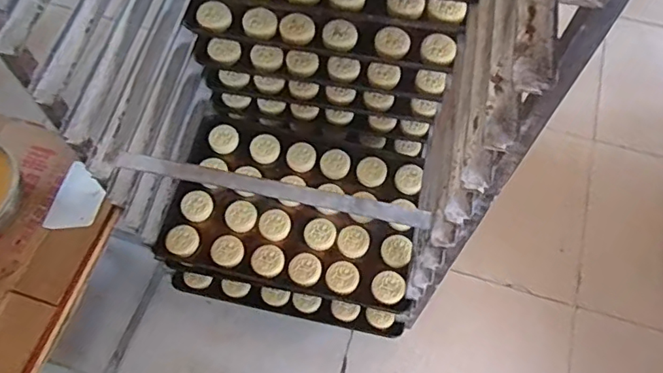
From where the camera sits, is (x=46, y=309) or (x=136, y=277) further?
(x=136, y=277)

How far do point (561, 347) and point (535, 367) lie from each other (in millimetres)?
95

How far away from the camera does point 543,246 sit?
161.4cm

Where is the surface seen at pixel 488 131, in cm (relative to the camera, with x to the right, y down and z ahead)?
(16.6, -5.7, 56.2)

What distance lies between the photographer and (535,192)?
1719 mm

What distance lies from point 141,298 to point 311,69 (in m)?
0.76

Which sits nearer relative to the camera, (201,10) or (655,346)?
(201,10)

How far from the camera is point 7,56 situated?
62.3cm

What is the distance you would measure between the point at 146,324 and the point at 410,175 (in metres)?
0.79

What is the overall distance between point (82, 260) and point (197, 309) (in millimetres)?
482

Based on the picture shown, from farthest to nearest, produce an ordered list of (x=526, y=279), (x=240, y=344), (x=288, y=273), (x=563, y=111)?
(x=563, y=111) → (x=526, y=279) → (x=240, y=344) → (x=288, y=273)

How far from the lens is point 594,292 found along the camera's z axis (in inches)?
60.43

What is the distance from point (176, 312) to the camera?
1387mm

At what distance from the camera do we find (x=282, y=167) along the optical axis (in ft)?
4.25

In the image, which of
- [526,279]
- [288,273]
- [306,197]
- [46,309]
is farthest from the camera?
[526,279]

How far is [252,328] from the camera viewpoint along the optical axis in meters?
1.42

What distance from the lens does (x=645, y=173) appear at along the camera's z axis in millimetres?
1706

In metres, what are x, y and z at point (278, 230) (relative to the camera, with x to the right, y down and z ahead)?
(-0.122, 0.101, 1.192)

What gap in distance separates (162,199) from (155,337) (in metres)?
0.46

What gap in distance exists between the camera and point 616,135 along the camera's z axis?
5.967ft

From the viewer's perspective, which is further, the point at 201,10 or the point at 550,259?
the point at 550,259

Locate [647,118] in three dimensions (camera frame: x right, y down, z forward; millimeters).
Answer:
(1076, -228, 1805)

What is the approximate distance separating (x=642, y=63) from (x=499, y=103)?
1.64 meters
